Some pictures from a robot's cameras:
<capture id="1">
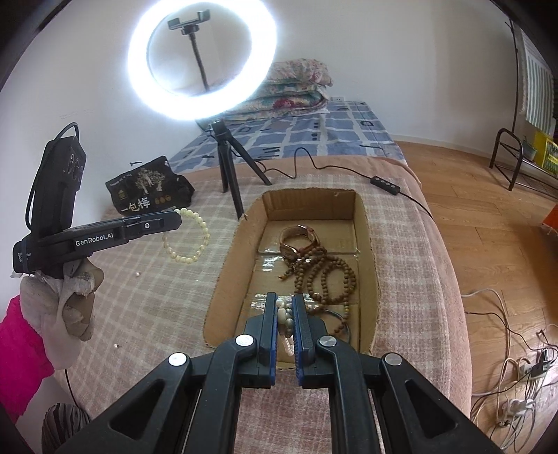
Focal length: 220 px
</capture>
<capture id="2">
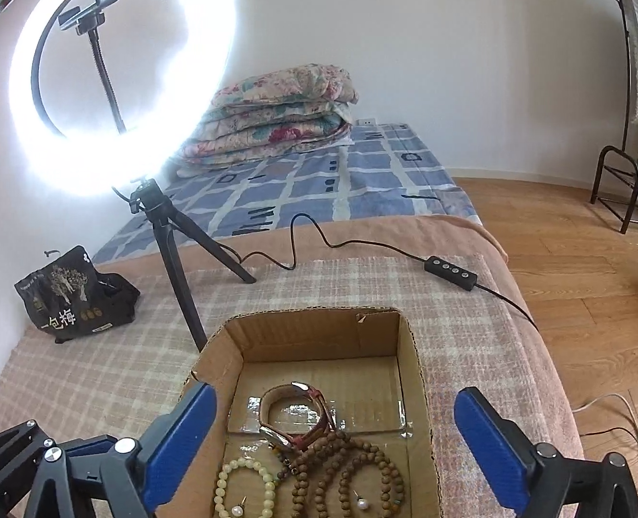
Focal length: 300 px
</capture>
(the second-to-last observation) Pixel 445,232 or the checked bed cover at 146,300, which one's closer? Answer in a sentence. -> The checked bed cover at 146,300 and pixel 445,232 differ in depth, and the closer of them is the checked bed cover at 146,300.
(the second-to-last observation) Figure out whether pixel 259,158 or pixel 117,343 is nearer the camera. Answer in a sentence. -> For pixel 117,343 versus pixel 259,158, closer to the camera is pixel 117,343.
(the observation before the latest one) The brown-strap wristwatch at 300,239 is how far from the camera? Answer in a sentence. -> Measured from the camera, the brown-strap wristwatch at 300,239 is 13.4 inches away.
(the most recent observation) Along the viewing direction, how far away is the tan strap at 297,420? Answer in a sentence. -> Seen from the camera, the tan strap at 297,420 lies at a depth of 8.6 inches.
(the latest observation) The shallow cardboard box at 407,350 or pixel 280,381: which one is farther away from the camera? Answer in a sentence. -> Of the shallow cardboard box at 407,350 and pixel 280,381, the one with the larger depth is pixel 280,381.
